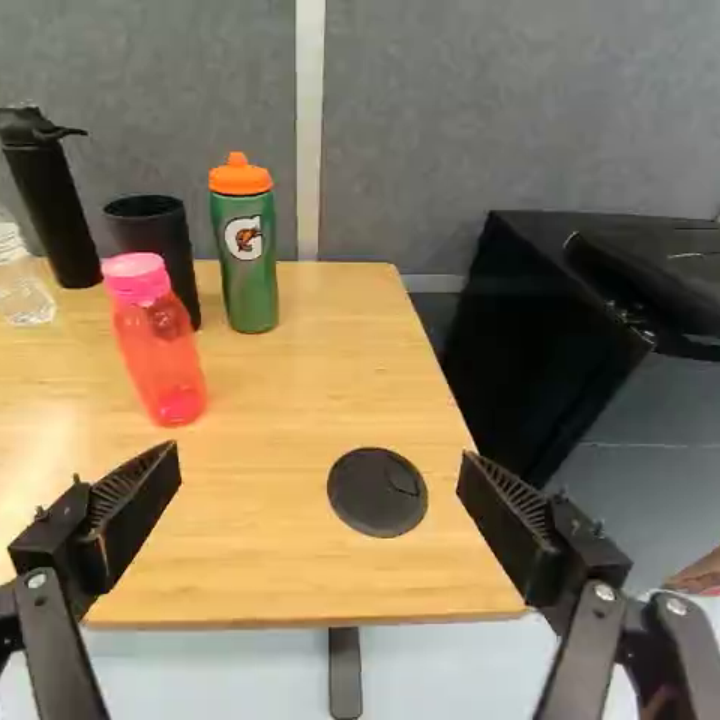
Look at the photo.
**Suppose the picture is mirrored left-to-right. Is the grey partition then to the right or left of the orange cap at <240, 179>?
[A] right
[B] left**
B

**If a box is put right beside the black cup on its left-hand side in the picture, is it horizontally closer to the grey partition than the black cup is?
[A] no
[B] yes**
A

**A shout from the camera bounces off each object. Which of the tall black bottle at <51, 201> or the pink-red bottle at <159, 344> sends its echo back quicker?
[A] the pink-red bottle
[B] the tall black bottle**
A

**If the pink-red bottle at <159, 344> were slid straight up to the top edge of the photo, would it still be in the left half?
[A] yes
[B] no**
A

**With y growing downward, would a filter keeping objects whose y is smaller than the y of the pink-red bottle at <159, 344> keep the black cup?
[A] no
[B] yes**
B

